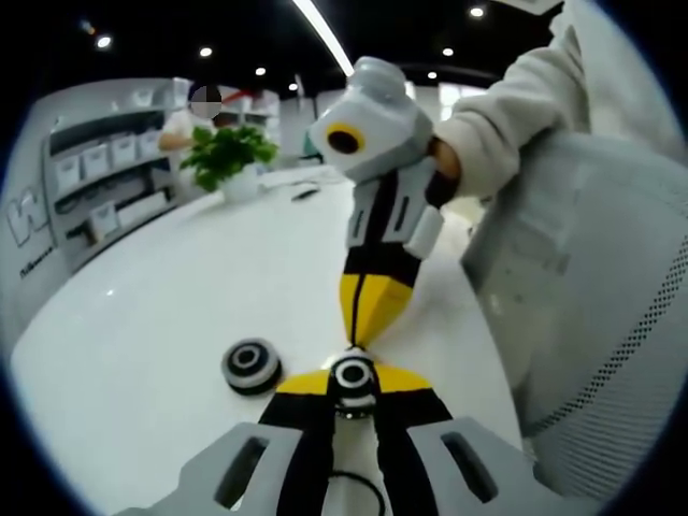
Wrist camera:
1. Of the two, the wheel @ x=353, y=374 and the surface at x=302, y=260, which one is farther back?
The surface at x=302, y=260
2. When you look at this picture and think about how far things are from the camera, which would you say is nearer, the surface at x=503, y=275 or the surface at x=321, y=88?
The surface at x=503, y=275
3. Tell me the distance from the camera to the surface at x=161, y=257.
36.7cm
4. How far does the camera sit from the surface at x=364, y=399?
10.6cm
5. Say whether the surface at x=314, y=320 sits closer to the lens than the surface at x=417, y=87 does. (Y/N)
Y
